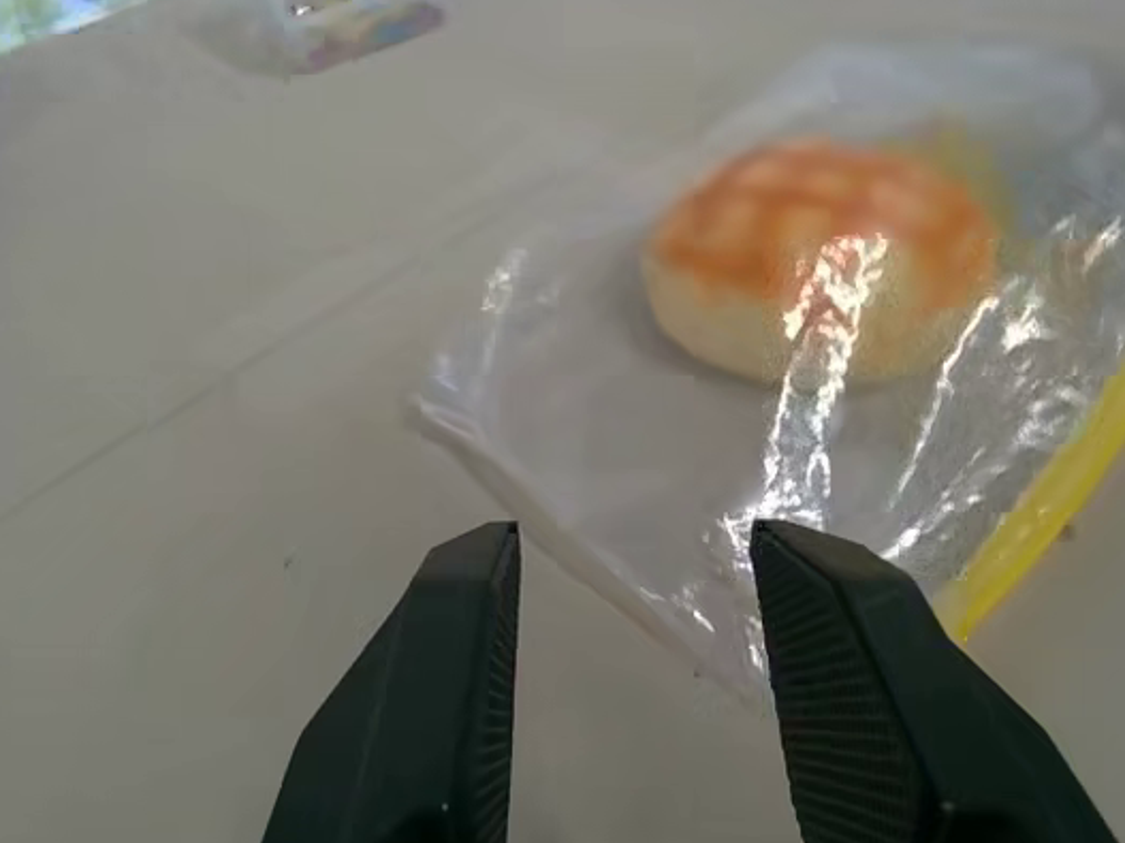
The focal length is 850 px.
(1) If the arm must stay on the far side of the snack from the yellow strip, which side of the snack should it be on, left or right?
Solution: left
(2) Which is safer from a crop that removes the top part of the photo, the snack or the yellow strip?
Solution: the yellow strip
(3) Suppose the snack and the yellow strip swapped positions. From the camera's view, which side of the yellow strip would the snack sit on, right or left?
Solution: right
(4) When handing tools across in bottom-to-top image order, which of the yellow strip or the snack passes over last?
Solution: the snack
